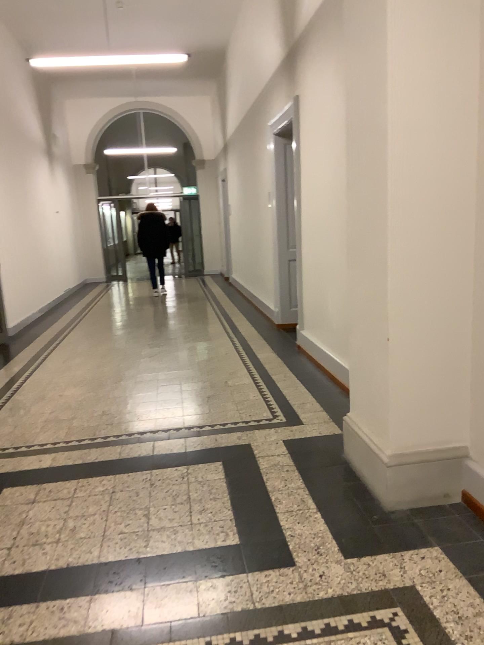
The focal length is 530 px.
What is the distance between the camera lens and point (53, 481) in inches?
117

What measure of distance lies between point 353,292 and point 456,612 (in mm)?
1499

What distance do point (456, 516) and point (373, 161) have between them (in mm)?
1655

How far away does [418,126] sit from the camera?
2256 mm

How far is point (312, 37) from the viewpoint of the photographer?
448cm

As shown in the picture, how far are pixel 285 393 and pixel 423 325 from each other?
1.92 meters

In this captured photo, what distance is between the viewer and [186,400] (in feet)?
13.7

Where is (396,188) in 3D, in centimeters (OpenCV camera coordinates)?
(66, -54, 228)

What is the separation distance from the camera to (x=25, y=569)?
7.26 feet

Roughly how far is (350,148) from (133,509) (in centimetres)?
207

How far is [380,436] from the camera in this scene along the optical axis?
258 cm

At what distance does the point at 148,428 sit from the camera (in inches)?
144

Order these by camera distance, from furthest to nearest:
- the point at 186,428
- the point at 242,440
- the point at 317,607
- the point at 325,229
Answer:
the point at 325,229
the point at 186,428
the point at 242,440
the point at 317,607

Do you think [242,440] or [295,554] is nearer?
[295,554]

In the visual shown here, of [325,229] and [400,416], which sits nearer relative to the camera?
[400,416]

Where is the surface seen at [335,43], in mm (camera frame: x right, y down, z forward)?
(682, -1970, 3857)

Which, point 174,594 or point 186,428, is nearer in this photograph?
point 174,594

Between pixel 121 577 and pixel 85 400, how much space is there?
7.55 ft

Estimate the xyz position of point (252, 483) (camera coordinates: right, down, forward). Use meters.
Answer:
(0.06, 0.89, 2.82)

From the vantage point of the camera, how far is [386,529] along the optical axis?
2.35 meters

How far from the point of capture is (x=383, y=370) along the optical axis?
246cm

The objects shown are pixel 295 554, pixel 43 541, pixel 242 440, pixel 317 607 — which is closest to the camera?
pixel 317 607

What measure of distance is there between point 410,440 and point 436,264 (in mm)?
830
